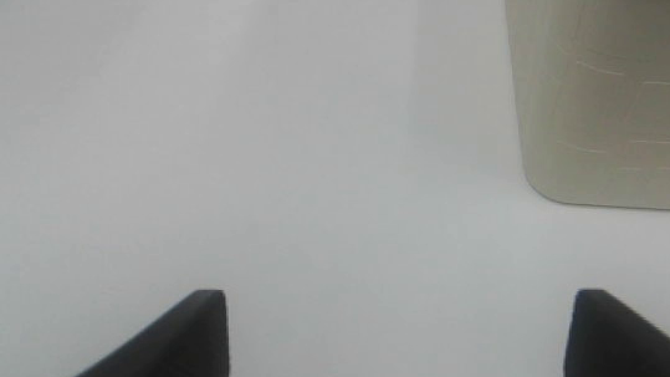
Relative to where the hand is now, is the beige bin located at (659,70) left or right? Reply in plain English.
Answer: Right, judging by the image.
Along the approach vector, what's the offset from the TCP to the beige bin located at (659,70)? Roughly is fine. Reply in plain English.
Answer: Something like 23 cm.
